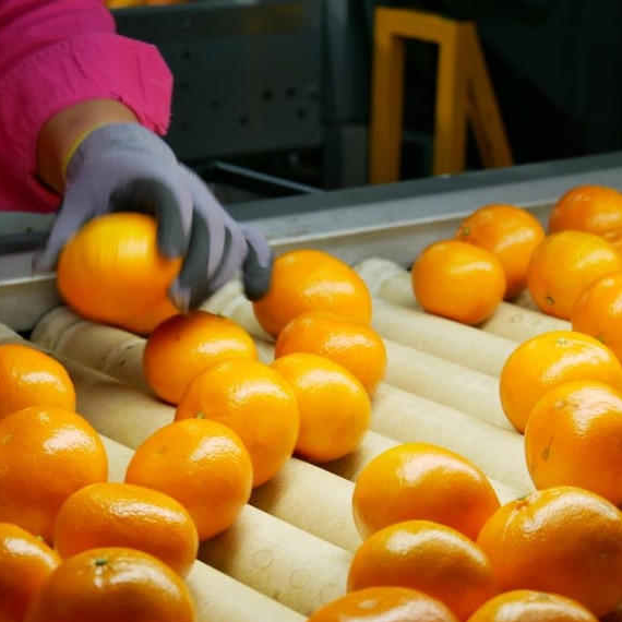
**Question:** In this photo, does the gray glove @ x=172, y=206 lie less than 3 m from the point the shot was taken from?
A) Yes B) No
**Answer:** A)

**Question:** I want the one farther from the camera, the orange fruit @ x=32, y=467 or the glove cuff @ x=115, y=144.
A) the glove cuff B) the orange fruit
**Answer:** A)

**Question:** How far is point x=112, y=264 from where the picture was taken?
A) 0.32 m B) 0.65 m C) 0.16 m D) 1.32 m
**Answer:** D)

